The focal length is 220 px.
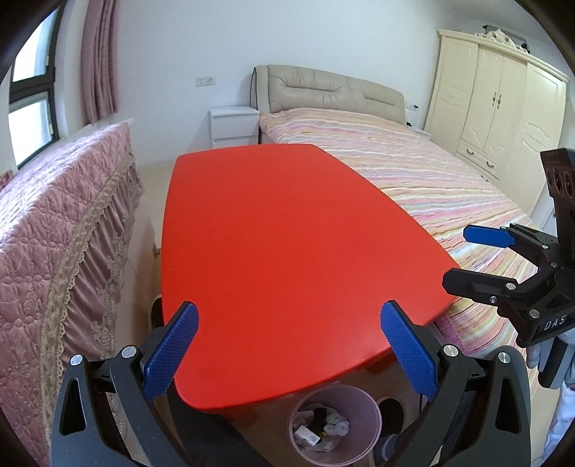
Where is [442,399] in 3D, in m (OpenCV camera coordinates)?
(0.046, 0.047, 0.042)

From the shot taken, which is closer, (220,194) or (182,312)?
(182,312)

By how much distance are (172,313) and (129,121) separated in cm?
68.8

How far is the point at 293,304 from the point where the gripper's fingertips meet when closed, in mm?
155

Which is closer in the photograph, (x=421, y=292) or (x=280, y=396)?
(x=280, y=396)

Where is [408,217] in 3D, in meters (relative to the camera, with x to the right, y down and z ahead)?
(0.281, -0.062, 0.470)

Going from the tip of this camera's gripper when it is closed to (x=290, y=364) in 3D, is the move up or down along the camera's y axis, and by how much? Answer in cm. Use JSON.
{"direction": "down", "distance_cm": 9.8}

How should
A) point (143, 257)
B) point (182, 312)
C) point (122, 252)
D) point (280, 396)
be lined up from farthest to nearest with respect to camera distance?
point (143, 257) → point (122, 252) → point (280, 396) → point (182, 312)

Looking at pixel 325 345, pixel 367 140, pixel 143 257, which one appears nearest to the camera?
pixel 325 345

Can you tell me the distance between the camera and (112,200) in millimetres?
404

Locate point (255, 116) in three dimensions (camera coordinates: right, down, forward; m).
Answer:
(-0.245, -0.908, 1.385)

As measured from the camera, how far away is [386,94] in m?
1.706

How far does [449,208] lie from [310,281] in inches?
27.96

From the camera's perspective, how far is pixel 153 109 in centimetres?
132.0

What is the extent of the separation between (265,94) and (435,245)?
1.643 m

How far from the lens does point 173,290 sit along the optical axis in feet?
0.890

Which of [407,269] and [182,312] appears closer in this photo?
[182,312]

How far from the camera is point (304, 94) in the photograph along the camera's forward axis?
4.862 feet

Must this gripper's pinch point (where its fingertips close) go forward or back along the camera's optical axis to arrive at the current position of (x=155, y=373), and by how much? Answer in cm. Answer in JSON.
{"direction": "back", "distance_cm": 6.9}

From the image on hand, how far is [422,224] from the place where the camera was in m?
0.546

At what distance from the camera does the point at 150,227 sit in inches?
32.18

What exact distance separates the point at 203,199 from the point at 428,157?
1.484 metres

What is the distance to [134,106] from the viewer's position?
1.220m

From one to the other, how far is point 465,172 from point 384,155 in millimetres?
861

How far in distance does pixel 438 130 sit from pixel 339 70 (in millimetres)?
1574

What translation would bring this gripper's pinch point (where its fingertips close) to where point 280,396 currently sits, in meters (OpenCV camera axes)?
(-0.009, 0.128, 0.064)

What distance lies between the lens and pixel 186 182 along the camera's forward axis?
498mm
